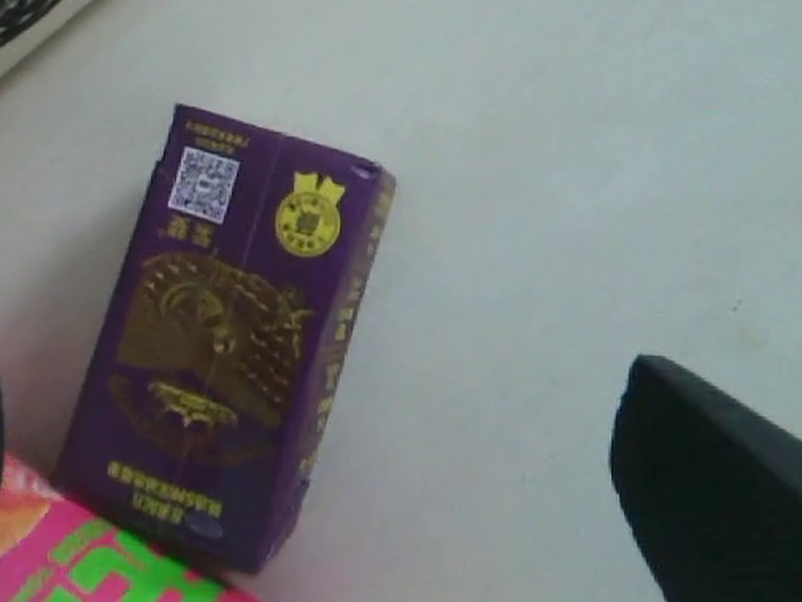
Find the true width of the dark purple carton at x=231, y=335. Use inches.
2 in.
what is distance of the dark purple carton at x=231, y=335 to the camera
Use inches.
6 in.
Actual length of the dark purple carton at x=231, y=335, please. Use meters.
0.09 m.
